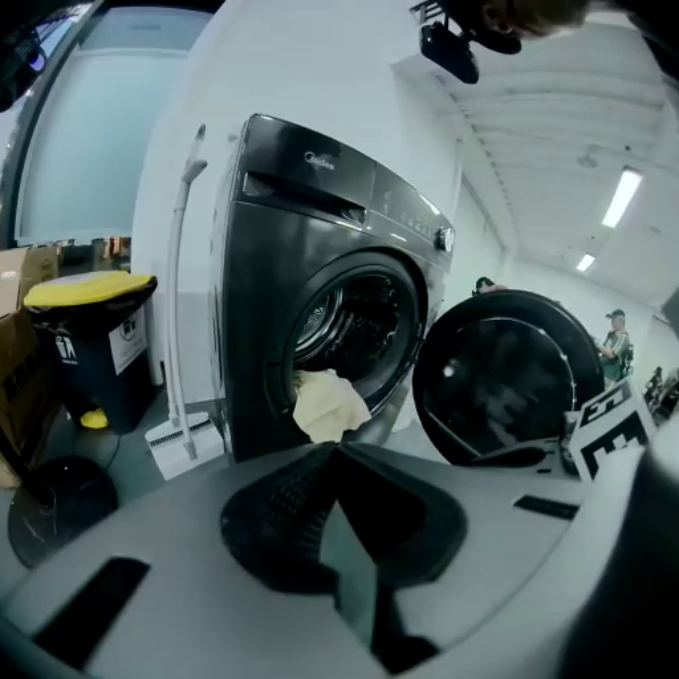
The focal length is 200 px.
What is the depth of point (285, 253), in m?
0.257
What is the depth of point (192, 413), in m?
0.730
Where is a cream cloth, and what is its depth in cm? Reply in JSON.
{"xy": [329, 406], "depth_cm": 37.9}
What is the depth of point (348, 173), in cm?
25.1
